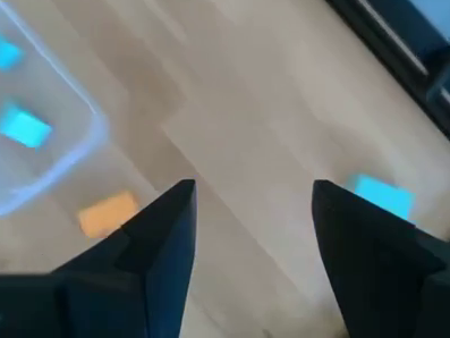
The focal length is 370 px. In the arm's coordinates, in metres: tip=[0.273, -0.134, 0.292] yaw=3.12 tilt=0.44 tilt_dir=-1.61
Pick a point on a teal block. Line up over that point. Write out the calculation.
Teal block: at (20, 127)
Going straight down, the gripper lands at: (223, 169)
Gap right in the image ≈ -0.218 m
Gap up in the image ≈ 0.044 m
Image right, in the arm's axes = (cos(yaw), sin(yaw)) = (cos(3.12), sin(3.12)) = (-1.000, 0.022)
Image up, in the arm's axes = (-sin(yaw), cos(yaw)) = (-0.022, -1.000)
Move = gap right · image right + gap up · image up = -0.218 · (-1.000, 0.022) + 0.044 · (-0.022, -1.000) = (0.217, -0.049) m
Goal = tip + move = (0.273, -0.134) + (0.217, -0.049) = (0.490, -0.183) m
Length of the move = √(0.217² + (-0.049)²) = 0.222 m
Already lined up (within 0.02 m)? 0.222 ≥ 0.02, so no
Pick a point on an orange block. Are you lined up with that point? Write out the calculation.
Orange block: at (101, 218)
Going straight down, the gripper lands at: (223, 169)
Gap right in the image ≈ -0.134 m
Gap up in the image ≈ -0.053 m
Image right, in the arm's axes = (cos(yaw), sin(yaw)) = (cos(3.12), sin(3.12)) = (-1.000, 0.022)
Image up, in the arm's axes = (-sin(yaw), cos(yaw)) = (-0.022, -1.000)
Move = gap right · image right + gap up · image up = -0.134 · (-1.000, 0.022) + (-0.053) · (-0.022, -1.000) = (0.135, 0.050) m
Goal = tip + move = (0.273, -0.134) + (0.135, 0.050) = (0.408, -0.084) m
Length of the move = √(0.135² + 0.050²) = 0.144 m
Lined up (within 0.02 m)? 0.144 ≥ 0.02, so no
